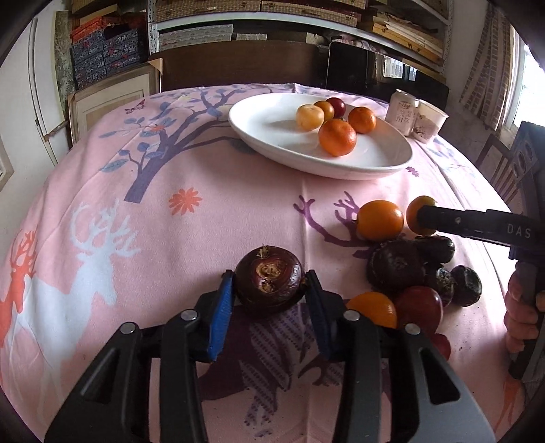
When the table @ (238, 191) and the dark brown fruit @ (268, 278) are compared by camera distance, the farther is the table.
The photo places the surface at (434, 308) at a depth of 9.0 centimeters.
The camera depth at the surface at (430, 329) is 8.6 centimeters.
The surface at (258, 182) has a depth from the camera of 19.9 centimeters.
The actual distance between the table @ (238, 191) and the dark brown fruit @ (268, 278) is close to 10.4 centimeters.
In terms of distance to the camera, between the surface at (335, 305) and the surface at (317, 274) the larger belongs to the surface at (317, 274).
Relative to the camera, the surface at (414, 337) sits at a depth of 5.8 centimeters.
